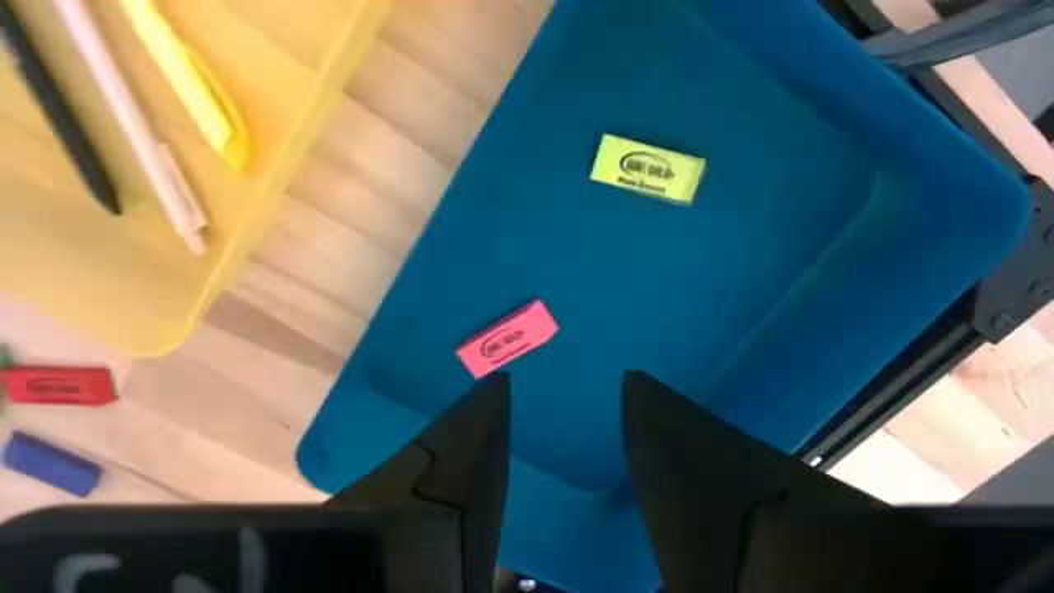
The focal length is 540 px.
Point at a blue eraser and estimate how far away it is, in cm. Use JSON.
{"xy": [46, 463], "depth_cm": 30.1}
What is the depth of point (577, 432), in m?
0.307
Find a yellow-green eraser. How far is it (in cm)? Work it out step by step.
Position in the image: (646, 168)
Endpoints: (596, 156), (699, 183)
Apparent size = √((699 − 596)² + (183 − 156)²) = 106 px
Physical size ≈ 5.0 cm
Depth = focal length × physical size / apparent size = 540 × 5.0 / 106 = 25.5 cm
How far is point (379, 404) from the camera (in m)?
0.286
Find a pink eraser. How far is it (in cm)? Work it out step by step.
Position in the image: (508, 340)
Endpoints: (465, 367), (550, 314)
Apparent size = √((550 − 465)² + (367 − 314)²) = 100 px
Physical size ≈ 5.2 cm
Depth = focal length × physical size / apparent size = 540 × 5.2 / 100 = 28.1 cm
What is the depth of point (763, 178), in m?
0.249
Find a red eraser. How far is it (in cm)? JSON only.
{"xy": [60, 387], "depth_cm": 28.2}
